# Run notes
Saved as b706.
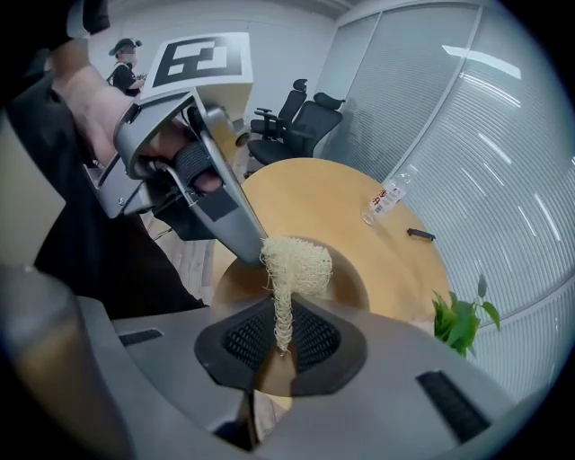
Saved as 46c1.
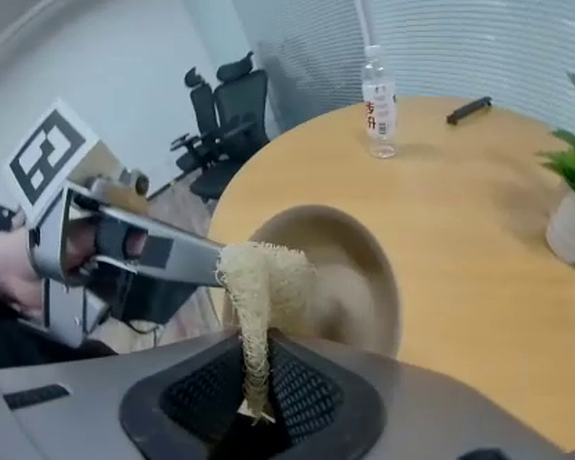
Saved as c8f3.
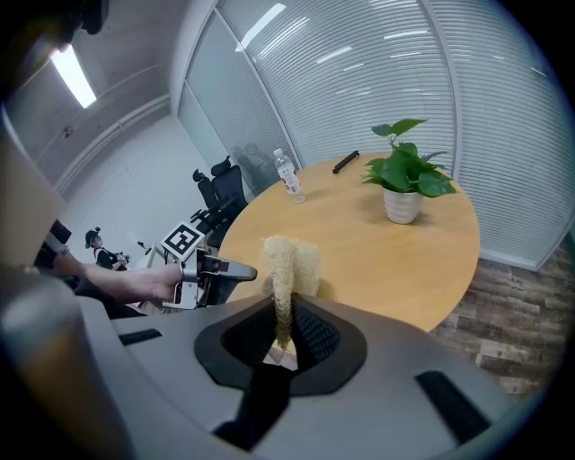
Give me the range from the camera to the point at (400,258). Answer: 22 cm, roughly.
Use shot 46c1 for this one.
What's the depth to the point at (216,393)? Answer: It's 7 cm away.
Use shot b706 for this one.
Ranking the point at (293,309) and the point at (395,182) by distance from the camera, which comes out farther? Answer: The point at (395,182) is further away.
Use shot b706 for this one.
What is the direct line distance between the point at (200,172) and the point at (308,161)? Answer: 62 cm
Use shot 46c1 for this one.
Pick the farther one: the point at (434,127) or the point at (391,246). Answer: The point at (434,127) sits farther back.
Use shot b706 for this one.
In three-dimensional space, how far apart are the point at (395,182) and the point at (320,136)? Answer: 111 cm or so.
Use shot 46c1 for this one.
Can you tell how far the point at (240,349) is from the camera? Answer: I'd say 9 cm.
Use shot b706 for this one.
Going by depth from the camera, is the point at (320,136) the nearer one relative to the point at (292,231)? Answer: no
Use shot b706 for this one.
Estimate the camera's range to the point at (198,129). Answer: The depth is 6 cm.
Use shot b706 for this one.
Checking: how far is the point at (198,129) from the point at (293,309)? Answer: That's roughly 13 cm.
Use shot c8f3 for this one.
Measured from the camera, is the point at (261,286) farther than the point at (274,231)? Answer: no
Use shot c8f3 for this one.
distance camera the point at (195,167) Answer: The point at (195,167) sits about 222 cm away.
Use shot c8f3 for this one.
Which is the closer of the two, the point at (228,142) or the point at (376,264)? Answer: The nearer one is the point at (376,264).
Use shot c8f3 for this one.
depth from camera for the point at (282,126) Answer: Maybe 94 cm.
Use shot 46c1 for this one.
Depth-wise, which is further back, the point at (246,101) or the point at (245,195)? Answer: The point at (246,101) is more distant.
